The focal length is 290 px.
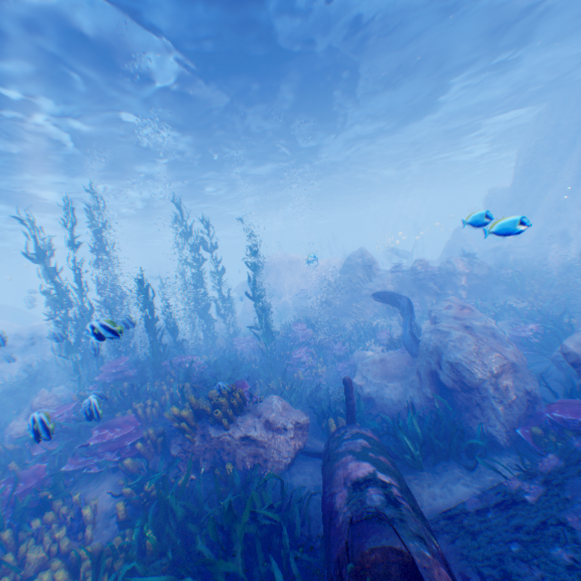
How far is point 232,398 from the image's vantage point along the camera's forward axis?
6637mm

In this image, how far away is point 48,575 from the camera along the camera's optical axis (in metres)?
4.40

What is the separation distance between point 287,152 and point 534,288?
17.6m

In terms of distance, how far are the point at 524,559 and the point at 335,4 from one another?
14.3 meters

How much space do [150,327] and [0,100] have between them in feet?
36.3

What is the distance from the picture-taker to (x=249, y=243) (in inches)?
470

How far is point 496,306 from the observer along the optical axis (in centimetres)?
1368

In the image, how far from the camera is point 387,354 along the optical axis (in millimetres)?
10461

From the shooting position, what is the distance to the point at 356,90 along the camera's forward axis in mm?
15086

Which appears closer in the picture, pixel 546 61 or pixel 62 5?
pixel 62 5

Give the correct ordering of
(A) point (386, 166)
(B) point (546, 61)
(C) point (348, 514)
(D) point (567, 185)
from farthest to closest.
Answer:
(A) point (386, 166) → (D) point (567, 185) → (B) point (546, 61) → (C) point (348, 514)

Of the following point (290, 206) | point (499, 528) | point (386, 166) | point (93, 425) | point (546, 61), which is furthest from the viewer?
point (290, 206)

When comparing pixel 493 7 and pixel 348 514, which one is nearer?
pixel 348 514

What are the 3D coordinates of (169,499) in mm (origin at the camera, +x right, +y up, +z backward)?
(-2169, -3745, -5199)

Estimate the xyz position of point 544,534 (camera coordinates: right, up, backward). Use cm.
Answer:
(309, -297, -354)

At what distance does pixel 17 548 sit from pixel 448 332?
10163 mm

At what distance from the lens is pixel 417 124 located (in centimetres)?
2083

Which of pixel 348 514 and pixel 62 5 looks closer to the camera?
pixel 348 514

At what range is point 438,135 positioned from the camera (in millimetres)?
23734

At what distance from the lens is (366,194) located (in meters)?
43.4

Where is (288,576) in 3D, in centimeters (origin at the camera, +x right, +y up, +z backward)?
(-3, -413, -420)

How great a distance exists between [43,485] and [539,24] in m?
23.2

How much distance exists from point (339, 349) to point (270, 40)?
12.9 metres
